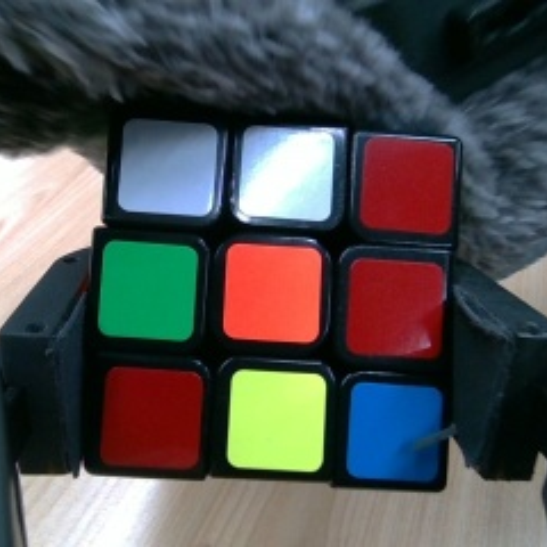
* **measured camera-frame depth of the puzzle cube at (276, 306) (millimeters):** 87
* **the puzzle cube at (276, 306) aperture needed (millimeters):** 63
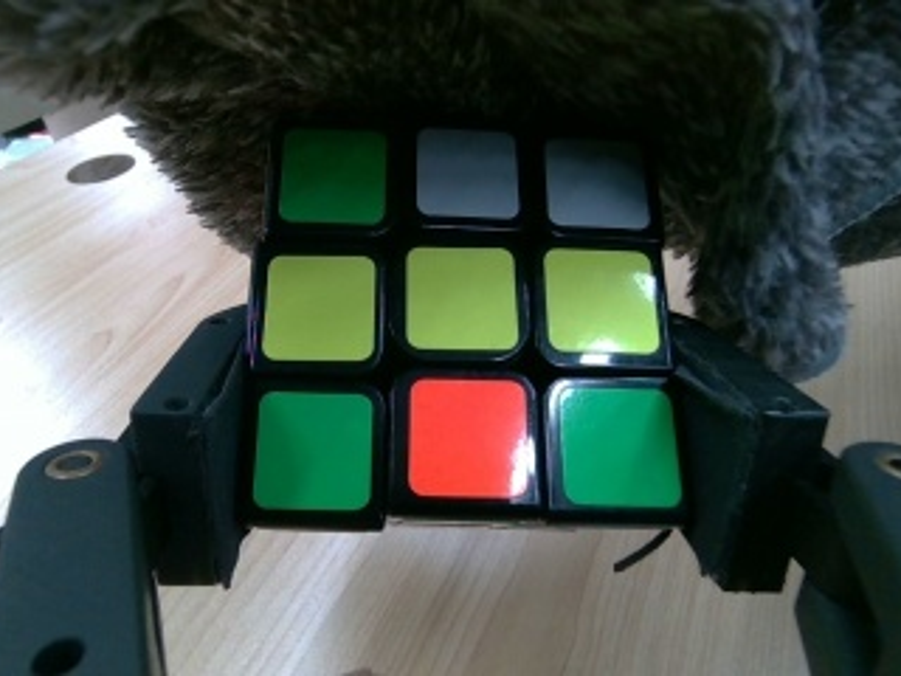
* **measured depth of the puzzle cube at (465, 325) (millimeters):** 85
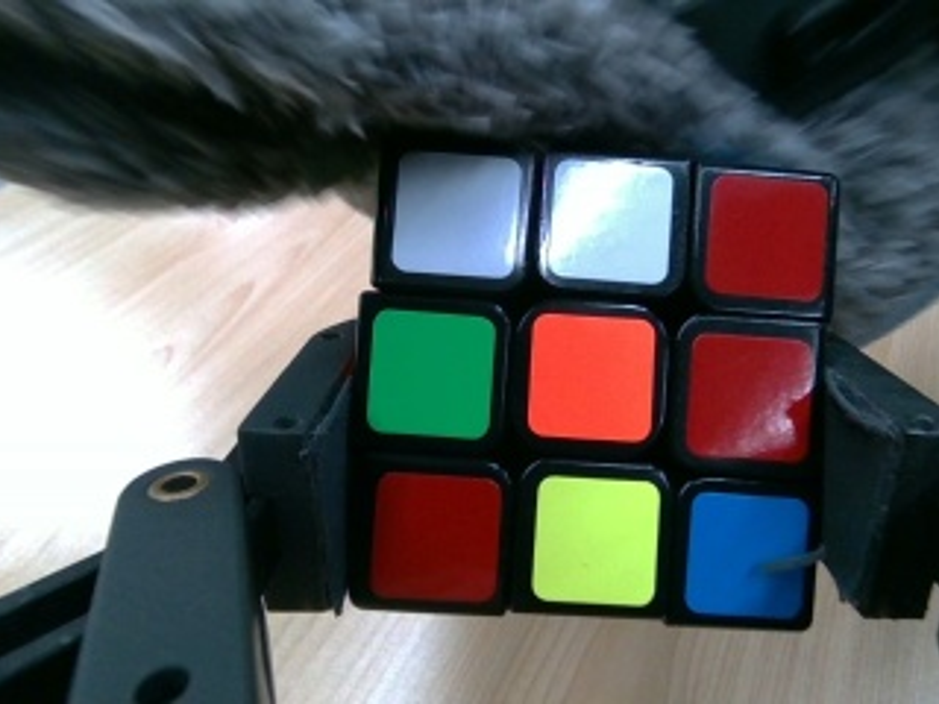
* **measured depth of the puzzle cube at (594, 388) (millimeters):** 83
